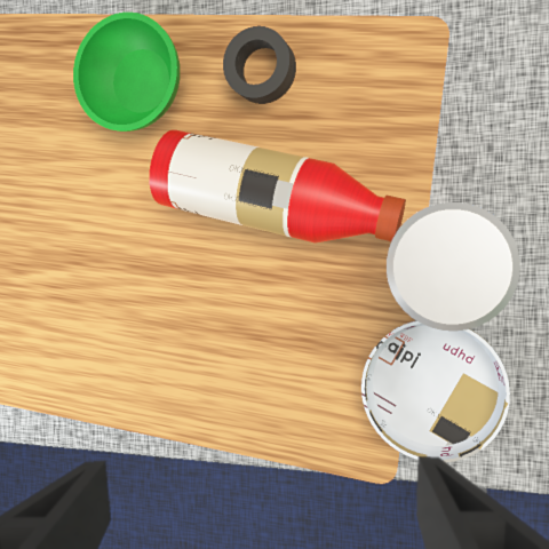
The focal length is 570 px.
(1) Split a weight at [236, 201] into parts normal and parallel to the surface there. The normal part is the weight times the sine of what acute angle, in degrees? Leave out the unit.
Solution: 63
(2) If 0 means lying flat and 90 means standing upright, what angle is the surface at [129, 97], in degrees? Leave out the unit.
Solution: 0
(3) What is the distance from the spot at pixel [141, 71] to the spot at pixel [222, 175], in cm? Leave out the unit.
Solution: 14
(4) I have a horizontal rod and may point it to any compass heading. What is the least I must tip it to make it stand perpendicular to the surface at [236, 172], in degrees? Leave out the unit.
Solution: 76
